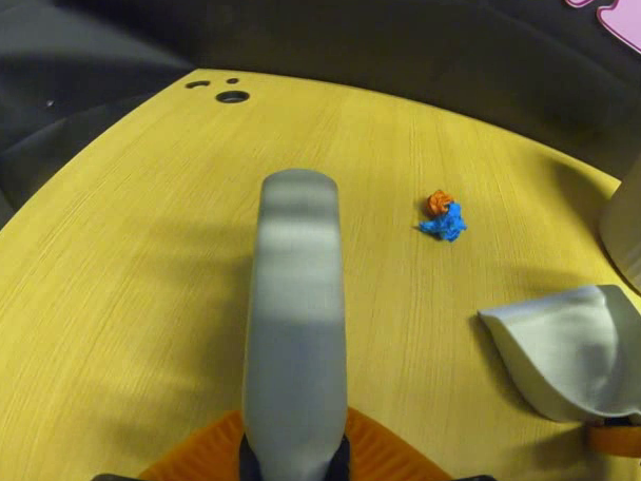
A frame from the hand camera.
The wooden desktop at pixel (x=113, y=292) has a depth from the camera of 24cm.
Judging by eye, point (x=330, y=14) is 44cm from the camera.
The picture puts the small grey broom at pixel (x=296, y=303) at a depth of 12cm.
The depth of point (x=330, y=191) is 16cm.
Along the depth axis, point (x=224, y=133) lies beyond point (x=317, y=218) by 27cm.
